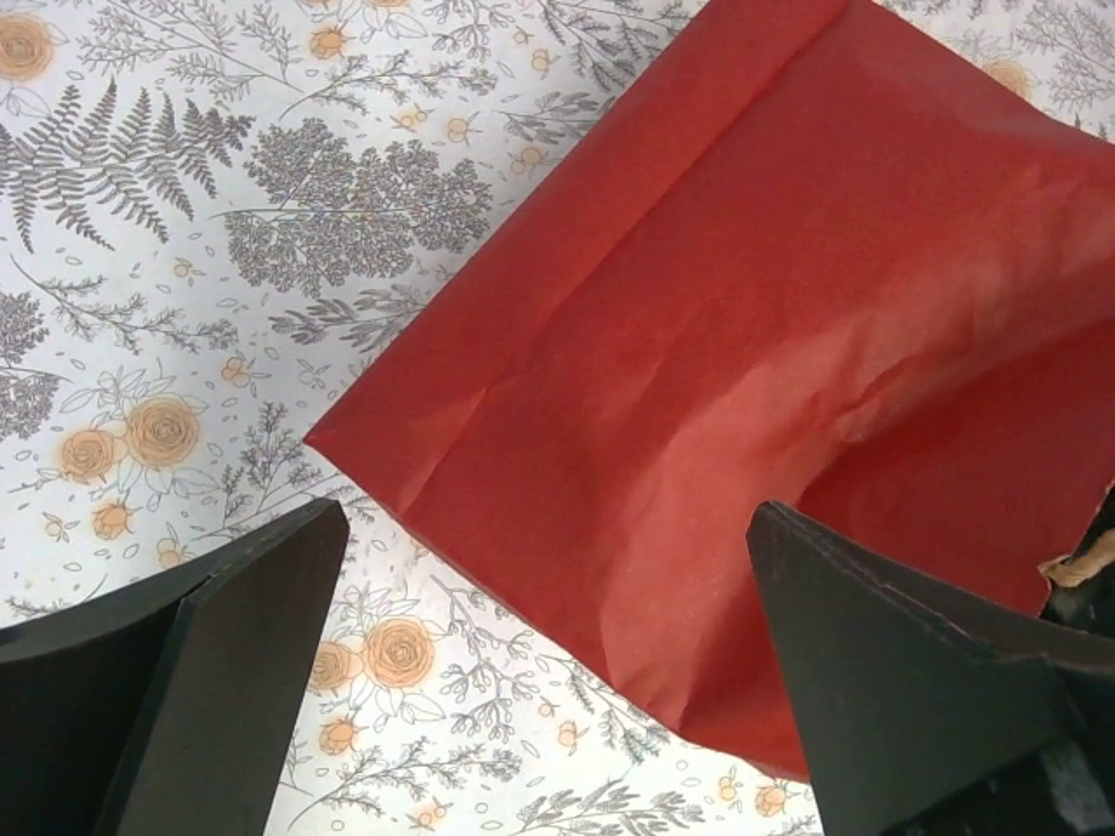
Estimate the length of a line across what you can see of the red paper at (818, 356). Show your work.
Physical span: about 28.9 cm
Edges: (565, 645), (1034, 111)
Apparent span = sqrt((1034 - 565)^2 + (645 - 111)^2) = 711 px
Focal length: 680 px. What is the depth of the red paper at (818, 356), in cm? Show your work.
Depth = focal length * physical span / apparent span = 680 * 28.9 / 711 = 27.6 cm
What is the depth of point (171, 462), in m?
0.38
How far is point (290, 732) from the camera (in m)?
0.12
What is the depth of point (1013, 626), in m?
0.08
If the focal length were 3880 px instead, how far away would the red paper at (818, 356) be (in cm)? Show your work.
Depth = focal length * physical span / apparent span = 3880 * 28.9 / 711 = 157.7 cm
